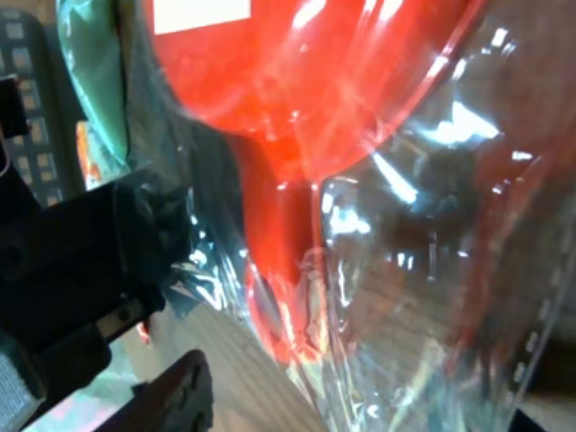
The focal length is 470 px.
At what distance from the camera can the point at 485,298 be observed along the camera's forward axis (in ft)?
0.260

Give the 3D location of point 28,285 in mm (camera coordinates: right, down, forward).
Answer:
(-98, 26, 184)

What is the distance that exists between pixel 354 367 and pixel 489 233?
0.191 feet

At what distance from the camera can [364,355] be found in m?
0.114

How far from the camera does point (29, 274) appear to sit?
0.183 meters

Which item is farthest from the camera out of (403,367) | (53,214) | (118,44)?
(118,44)

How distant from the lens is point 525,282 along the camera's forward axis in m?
0.071

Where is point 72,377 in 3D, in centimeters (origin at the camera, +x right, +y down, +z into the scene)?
(-8.3, 6.2, 18.5)

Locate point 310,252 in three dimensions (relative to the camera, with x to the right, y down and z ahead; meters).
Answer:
(0.006, 0.009, 0.116)

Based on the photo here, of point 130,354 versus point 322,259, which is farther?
point 130,354

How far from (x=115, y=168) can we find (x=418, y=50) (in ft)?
1.047

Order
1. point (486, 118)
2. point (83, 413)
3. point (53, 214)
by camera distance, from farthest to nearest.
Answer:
1. point (83, 413)
2. point (53, 214)
3. point (486, 118)

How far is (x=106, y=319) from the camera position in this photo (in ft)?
0.681

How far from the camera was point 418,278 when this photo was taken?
9.3cm

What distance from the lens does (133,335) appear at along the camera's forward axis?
63.4 centimetres

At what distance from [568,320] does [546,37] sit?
0.040 m

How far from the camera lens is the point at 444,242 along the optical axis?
0.085 meters

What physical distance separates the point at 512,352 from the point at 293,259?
57 mm

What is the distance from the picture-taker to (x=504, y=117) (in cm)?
6.8

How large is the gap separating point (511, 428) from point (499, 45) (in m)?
0.053

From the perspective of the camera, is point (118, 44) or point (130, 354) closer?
point (118, 44)

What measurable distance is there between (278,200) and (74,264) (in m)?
0.121

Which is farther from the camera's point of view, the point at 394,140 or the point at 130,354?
the point at 130,354
